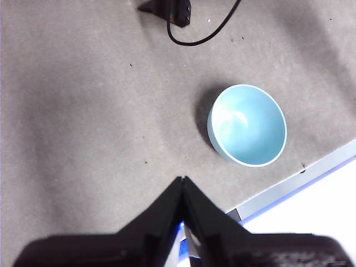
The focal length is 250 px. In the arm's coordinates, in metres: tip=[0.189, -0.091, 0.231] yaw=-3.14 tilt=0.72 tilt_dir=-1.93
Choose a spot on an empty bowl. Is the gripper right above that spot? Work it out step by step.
Empty bowl: pixel (247, 125)
Where the gripper would land: (132, 206)
Error right in the image ~ 0.176 m
Error up in the image ~ 0.126 m
Image right, in the arm's axes = (cos(yaw), sin(yaw)) = (cos(-3.14), sin(-3.14)) = (-1.000, -0.002)
Image up, in the arm's axes = (-sin(yaw), cos(yaw)) = (0.002, -1.000)
Move = error right * image right + error up * image up = 0.176 * (-1.000, -0.002) + 0.126 * (0.002, -1.000) = (-0.176, -0.126) m
New position = tip + move = (0.189, -0.091) + (-0.176, -0.126) = (0.013, -0.217) m
Length of the move = sqrt((-0.176)**2 + (-0.126)**2) = 0.216 m
Lined up (within 0.02 m)? 0.216 >= 0.02, so no
